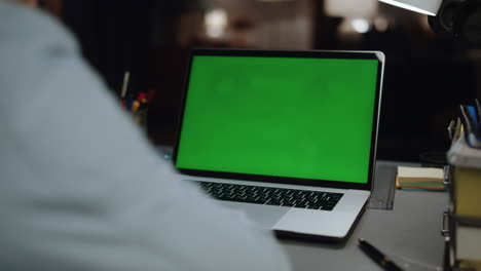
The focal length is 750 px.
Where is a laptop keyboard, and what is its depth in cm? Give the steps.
Location: (271, 195)
Edge pixels: (198, 185), (338, 201)
Size in pixels = √((338 - 198)² + (201 - 185)²) = 141 px
Physical size ≈ 22.7 cm
Depth = focal length · physical size / size in pixels = 750 · 22.7 / 141 = 120.7 cm
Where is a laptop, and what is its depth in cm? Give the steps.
Location: (284, 136)
Edge pixels: (183, 101), (374, 166)
Size in pixels = √((374 - 183)² + (166 - 101)²) = 202 px
Physical size ≈ 35.6 cm
Depth = focal length · physical size / size in pixels = 750 · 35.6 / 202 = 132.2 cm
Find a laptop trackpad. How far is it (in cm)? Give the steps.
Location: (259, 213)
Edge pixels: (222, 204), (281, 218)
Size in pixels = √((281 - 222)² + (218 - 204)²) = 61 px
Physical size ≈ 8.9 cm
Depth = focal length · physical size / size in pixels = 750 · 8.9 / 61 = 109.4 cm
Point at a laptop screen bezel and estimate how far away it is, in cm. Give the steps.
Location: (288, 53)
Edge pixels: (179, 119), (378, 113)
Size in pixels = √((378 - 179)² + (119 - 113)²) = 199 px
Physical size ≈ 34.5 cm
Depth = focal length · physical size / size in pixels = 750 · 34.5 / 199 = 130.0 cm
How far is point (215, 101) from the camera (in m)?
1.38
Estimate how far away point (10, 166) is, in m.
0.74
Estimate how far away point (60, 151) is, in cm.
74.2
